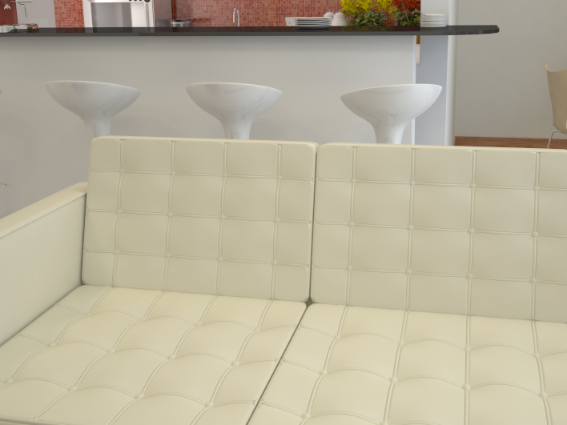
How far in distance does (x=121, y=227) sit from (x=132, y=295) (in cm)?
23

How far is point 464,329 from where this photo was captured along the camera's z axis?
203 centimetres

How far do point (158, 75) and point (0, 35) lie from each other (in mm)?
889

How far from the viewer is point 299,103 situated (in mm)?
3636

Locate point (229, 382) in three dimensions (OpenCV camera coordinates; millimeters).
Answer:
(-134, 422, 1813)

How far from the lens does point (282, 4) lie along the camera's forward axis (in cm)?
660

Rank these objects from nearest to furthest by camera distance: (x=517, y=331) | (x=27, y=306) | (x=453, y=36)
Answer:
(x=517, y=331)
(x=27, y=306)
(x=453, y=36)

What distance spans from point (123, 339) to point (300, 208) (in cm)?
65

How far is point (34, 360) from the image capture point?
1953mm

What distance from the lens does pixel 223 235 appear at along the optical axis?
2.29 meters

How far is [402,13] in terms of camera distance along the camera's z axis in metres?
6.05

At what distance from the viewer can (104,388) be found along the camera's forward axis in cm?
181

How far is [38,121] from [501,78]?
4.09m

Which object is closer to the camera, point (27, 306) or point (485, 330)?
point (485, 330)

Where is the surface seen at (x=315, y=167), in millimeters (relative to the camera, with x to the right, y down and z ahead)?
(102, -141, 2223)

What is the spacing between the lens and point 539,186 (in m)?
2.06

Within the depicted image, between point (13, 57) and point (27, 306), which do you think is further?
point (13, 57)

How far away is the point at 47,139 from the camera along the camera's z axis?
4.08 meters

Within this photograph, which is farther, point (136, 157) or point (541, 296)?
point (136, 157)

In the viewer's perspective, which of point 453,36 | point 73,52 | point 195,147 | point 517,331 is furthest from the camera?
point 453,36

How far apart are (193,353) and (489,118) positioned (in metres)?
5.09

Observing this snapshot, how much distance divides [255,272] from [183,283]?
0.25m

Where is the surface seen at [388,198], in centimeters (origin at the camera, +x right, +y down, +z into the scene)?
(32, -4, 216)
